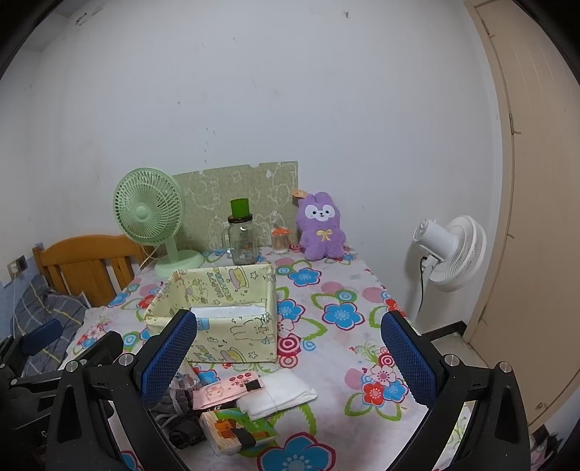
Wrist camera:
**Question:** What depth would a depth sensor at the camera report for the spot at pixel (401, 236)?
**Answer:** Around 31.7 inches.

**Question:** Is the spot at pixel (127, 316) at less than 30 inches from the camera? (yes/no)
**Answer:** Yes.

**Question:** Is the spot at pixel (176, 304) at a shallower depth than the spot at pixel (146, 257)? (yes/no)
**Answer:** Yes.

**Question:** Tell me the distance from the viewpoint to the spot at pixel (338, 106).
**Answer:** The spot at pixel (338, 106) sits about 24.3 inches away.

**Question:** In this image, which is closer: the spot at pixel (290, 418) or the spot at pixel (442, 138)?
**Answer:** It looks like the spot at pixel (290, 418) is nearer.

**Question:** Not the pixel distance, the real one: how far is the spot at pixel (290, 418) from the spot at pixel (146, 257)?
**Answer:** Best guess: 29.2 inches.

**Question:** Find the distance between the spot at pixel (442, 138) and the spot at pixel (127, 316).
**Answer:** Best guess: 47.1 inches.

**Question:** What's the spatial distance between the spot at pixel (401, 236) and the spot at pixel (338, 106)?
**Answer:** That's roughly 21.2 inches.

